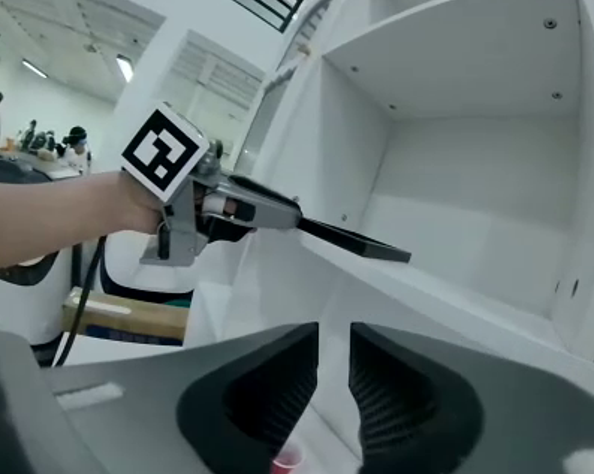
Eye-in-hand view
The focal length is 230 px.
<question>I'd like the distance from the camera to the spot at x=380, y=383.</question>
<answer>It's about 85 mm away.</answer>
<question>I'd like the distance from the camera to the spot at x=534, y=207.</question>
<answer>It's about 220 mm away.</answer>
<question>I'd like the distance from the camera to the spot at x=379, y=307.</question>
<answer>It's about 424 mm away.</answer>
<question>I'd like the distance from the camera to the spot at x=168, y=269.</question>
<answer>It's about 1188 mm away.</answer>
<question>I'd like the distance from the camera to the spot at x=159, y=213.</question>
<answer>It's about 222 mm away.</answer>
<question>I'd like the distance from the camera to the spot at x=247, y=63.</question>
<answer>It's about 1738 mm away.</answer>
